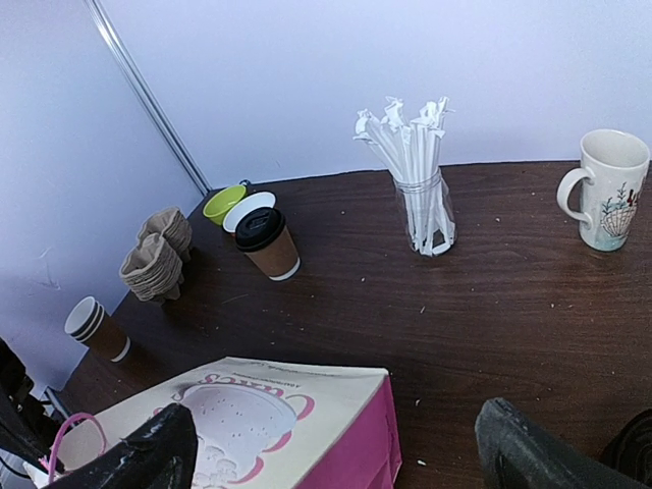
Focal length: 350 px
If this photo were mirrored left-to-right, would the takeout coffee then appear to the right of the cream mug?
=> Yes.
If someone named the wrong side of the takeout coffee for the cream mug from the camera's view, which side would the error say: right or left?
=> Left.
